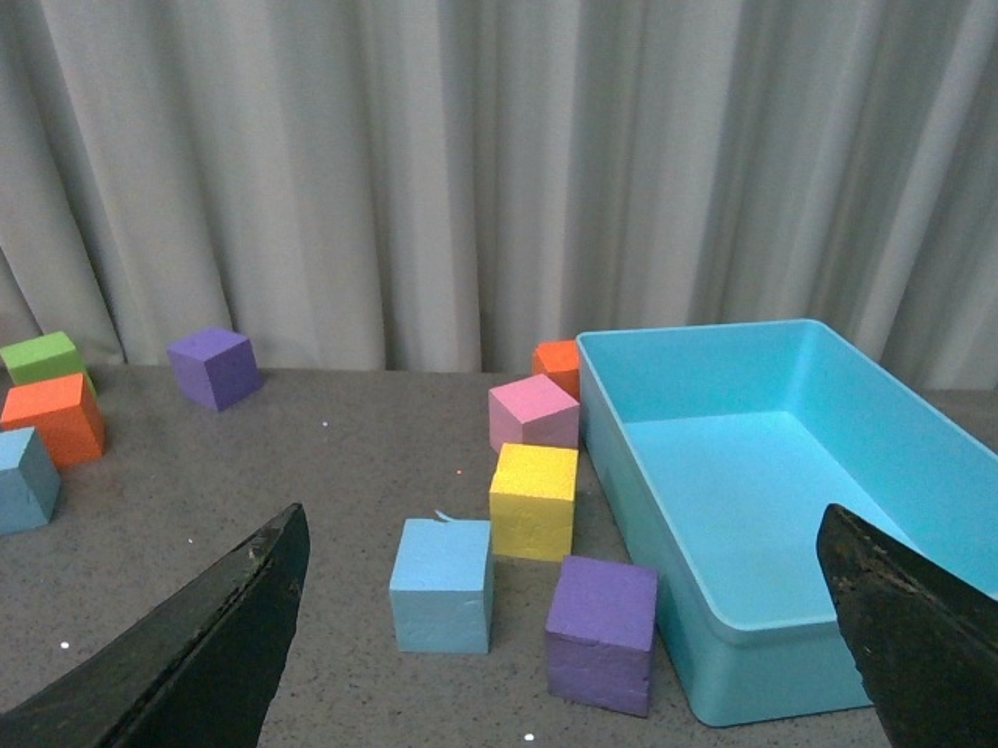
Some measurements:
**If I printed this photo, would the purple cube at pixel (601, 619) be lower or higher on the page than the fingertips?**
Lower.

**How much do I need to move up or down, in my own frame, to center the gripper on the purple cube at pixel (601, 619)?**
Down: 0.213 m.

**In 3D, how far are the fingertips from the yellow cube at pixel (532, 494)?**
0.327 m.

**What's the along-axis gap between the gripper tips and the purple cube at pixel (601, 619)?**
0.153 m.

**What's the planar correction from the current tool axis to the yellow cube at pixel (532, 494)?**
Right: 0.013 m / down: 0.208 m.

